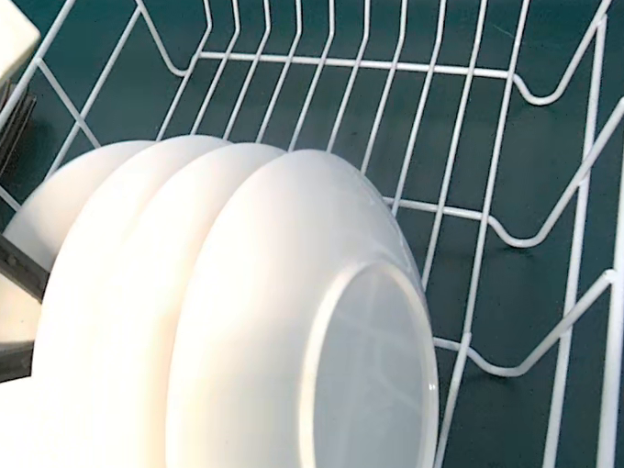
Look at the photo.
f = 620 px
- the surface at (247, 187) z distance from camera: 9 in.
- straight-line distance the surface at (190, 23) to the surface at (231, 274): 15 in.
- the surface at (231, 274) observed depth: 8 in.
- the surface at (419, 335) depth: 11 in.
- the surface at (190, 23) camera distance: 21 in.
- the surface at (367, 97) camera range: 19 in.
